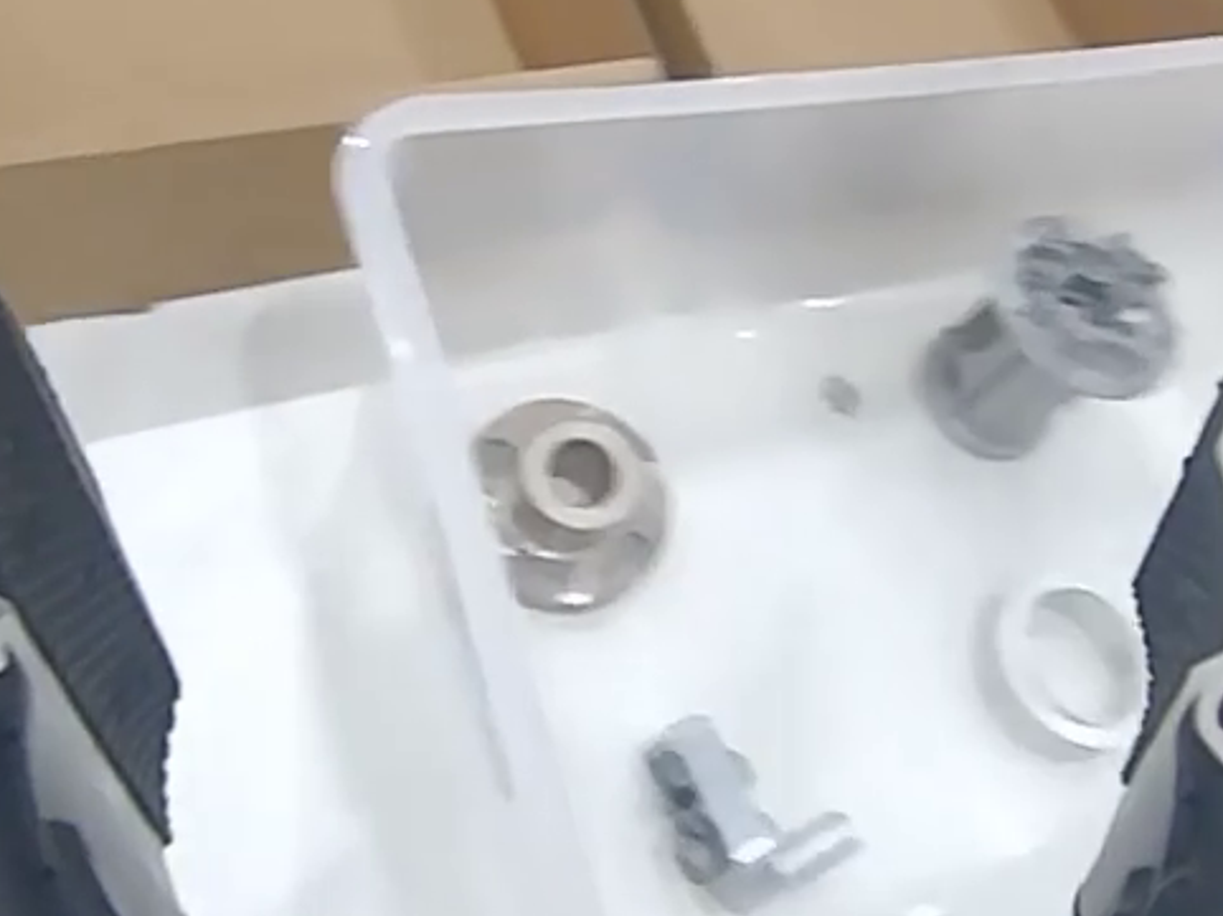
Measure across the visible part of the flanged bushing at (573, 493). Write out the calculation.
True size: about 5.6 cm
Endpoints: (545, 399), (607, 605)
Size in the image = sqrt((607 - 545)^2 + (605 - 399)^2) = 215 px
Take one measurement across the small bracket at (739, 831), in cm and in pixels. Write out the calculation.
True size: about 4.5 cm
Endpoints: (645, 763), (805, 879)
Size in the image = sqrt((805 - 645)^2 + (879 - 763)^2) = 198 px
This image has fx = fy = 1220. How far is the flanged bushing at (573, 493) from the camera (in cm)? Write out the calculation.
Distance from the camera = focal length * true size / size in the image = 1220 * 5.6 / 215 = 31.8 cm
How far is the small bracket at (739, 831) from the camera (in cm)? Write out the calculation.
Distance from the camera = focal length * true size / size in the image = 1220 * 4.5 / 198 = 27.7 cm
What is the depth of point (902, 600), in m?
0.335
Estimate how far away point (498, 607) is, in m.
0.216
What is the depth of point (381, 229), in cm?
24.0
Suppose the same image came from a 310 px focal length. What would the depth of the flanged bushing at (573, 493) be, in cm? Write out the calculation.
Distance from the camera = focal length * true size / size in the image = 310 * 5.6 / 215 = 8.1 cm
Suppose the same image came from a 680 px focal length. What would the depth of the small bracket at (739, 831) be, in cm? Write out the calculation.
Distance from the camera = focal length * true size / size in the image = 680 * 4.5 / 198 = 15.5 cm
